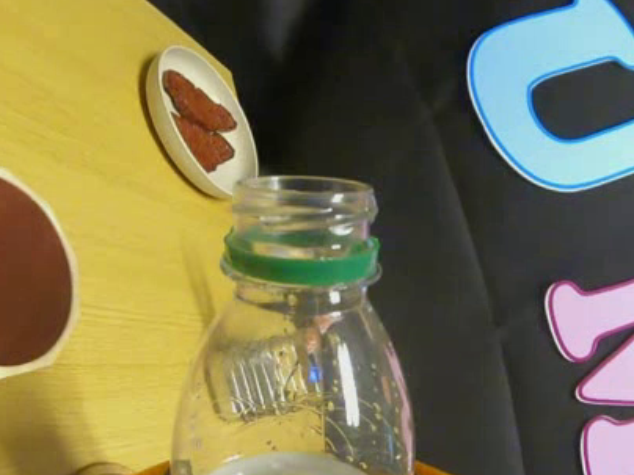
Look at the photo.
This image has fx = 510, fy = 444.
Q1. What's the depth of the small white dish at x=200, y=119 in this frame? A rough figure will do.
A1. 0.59 metres

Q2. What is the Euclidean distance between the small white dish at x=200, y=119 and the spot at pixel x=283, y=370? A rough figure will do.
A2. 0.54 metres

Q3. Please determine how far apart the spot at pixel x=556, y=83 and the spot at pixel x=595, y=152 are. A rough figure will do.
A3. 0.13 metres

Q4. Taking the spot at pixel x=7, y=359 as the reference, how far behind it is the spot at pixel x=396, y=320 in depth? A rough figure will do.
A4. 0.50 metres

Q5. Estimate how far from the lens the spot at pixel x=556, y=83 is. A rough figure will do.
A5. 0.64 metres

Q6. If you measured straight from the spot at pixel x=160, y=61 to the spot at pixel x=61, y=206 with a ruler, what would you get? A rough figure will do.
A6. 0.29 metres

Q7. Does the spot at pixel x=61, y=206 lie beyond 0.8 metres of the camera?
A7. no

